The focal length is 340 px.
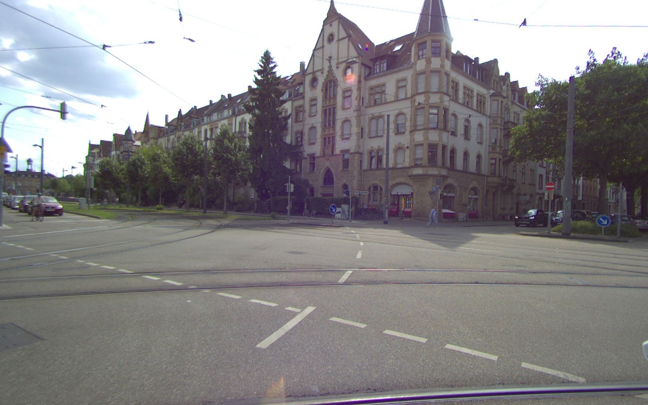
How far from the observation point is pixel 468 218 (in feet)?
130

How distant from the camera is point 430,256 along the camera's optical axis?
9.66 metres

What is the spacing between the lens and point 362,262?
8371 mm

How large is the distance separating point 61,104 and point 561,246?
24.9 metres

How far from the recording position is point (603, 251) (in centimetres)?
1227

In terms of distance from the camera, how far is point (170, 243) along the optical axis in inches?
430

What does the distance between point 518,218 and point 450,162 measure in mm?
8784

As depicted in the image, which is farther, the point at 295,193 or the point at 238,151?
the point at 295,193

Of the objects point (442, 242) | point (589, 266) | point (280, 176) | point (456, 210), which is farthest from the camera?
point (280, 176)

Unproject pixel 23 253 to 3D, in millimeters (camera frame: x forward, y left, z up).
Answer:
(8576, 7452, -1207)

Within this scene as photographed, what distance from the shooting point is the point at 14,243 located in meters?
9.97

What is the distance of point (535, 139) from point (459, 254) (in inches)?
845

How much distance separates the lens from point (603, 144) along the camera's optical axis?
2458cm

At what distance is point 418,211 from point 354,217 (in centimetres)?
679

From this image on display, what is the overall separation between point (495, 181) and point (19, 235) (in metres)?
44.6

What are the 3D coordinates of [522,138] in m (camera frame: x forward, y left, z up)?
(26.33, -15.18, 4.70)

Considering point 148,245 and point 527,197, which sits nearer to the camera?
point 148,245

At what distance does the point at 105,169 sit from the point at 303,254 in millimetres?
61864

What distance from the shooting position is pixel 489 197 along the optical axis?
43.9 m

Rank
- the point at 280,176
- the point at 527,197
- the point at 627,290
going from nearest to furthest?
the point at 627,290 → the point at 280,176 → the point at 527,197

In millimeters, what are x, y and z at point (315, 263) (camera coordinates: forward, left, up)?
(8154, 190, -1392)

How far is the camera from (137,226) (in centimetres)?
1665
